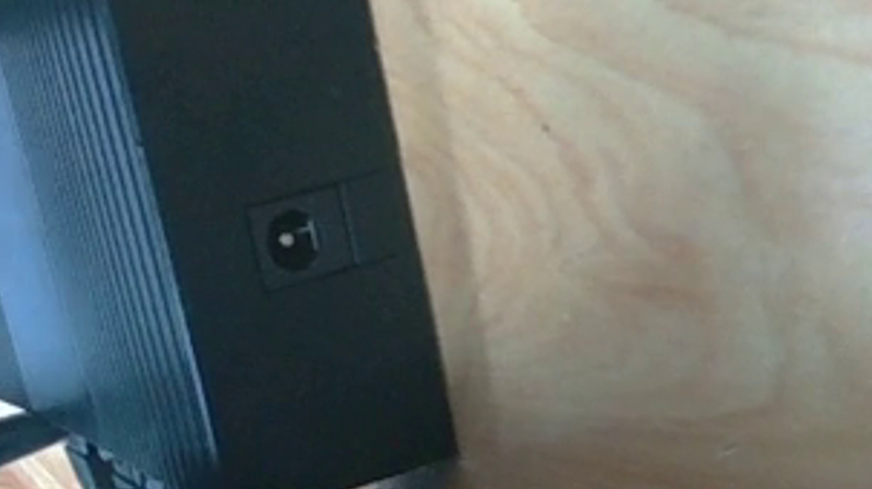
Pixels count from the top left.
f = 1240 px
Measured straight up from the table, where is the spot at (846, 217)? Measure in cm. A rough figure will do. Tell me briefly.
It's 0 cm up.
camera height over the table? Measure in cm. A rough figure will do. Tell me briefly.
It's 7 cm up.
